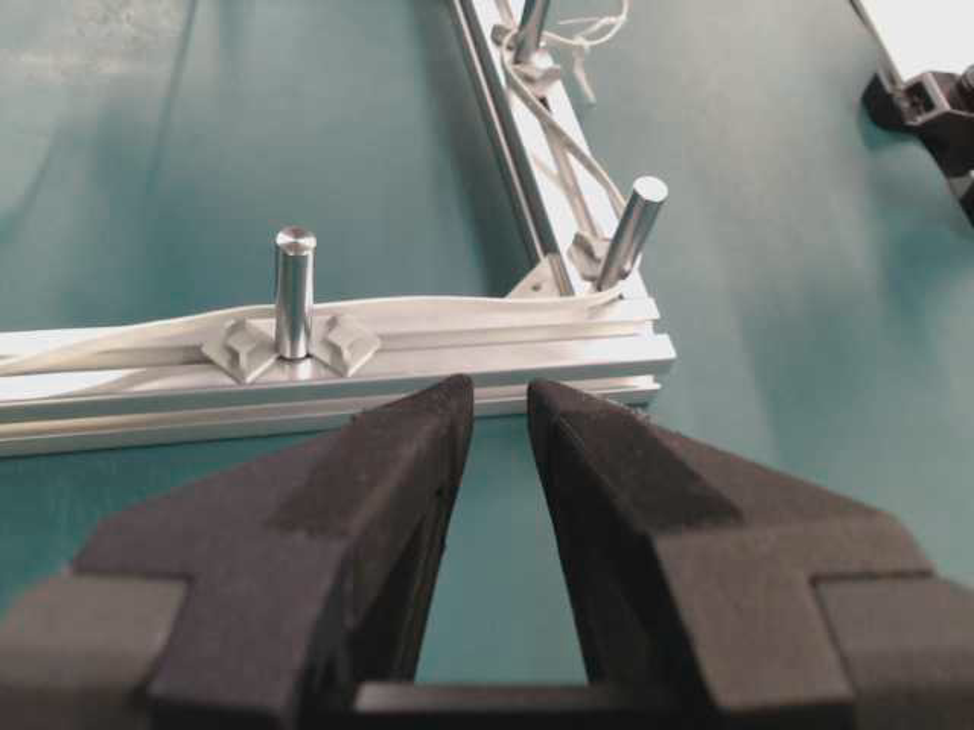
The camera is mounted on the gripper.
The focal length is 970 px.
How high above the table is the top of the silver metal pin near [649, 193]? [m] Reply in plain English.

The top of the silver metal pin near [649, 193] is 0.084 m above the table.

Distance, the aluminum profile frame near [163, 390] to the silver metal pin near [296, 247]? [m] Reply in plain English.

The 3D distance between the aluminum profile frame near [163, 390] and the silver metal pin near [296, 247] comes to 0.068 m.

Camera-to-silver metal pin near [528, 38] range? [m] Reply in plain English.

From the viewpoint of this photo, the silver metal pin near [528, 38] is 0.457 m away.

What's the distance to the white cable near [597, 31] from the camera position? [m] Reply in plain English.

The distance from the camera to the white cable near [597, 31] comes out to 0.551 m.

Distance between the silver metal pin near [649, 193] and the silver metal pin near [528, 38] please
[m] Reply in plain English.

Measured in 3D, the distance from the silver metal pin near [649, 193] to the silver metal pin near [528, 38] is 0.156 m.

